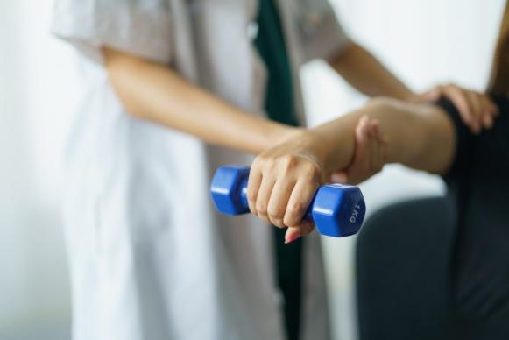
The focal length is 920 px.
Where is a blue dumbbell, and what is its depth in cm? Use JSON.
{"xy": [321, 211], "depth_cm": 93.6}
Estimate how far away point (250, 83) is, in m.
1.335
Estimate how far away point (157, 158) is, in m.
1.334
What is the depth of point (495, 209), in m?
1.358
